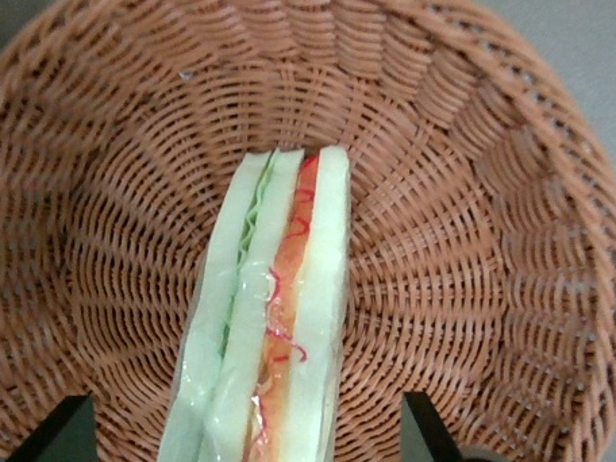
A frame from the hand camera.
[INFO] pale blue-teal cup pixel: not in this picture
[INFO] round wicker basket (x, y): (477, 210)
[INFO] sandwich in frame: yes
